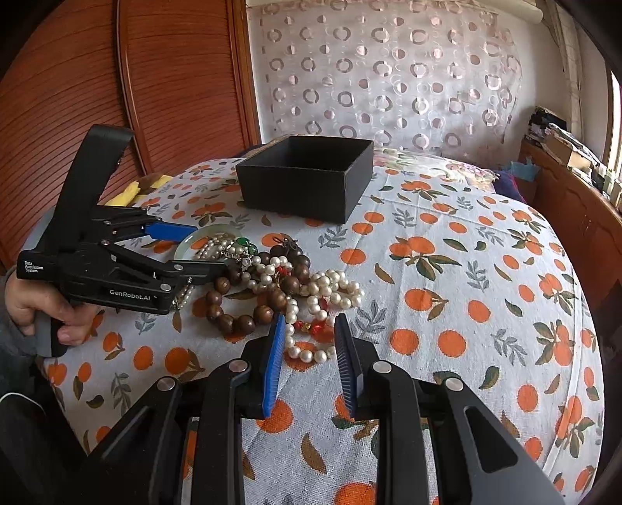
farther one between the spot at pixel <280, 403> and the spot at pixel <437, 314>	The spot at pixel <437, 314>
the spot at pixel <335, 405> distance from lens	12 centimeters
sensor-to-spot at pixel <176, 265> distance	15 centimeters
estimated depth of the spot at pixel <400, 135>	176 centimeters
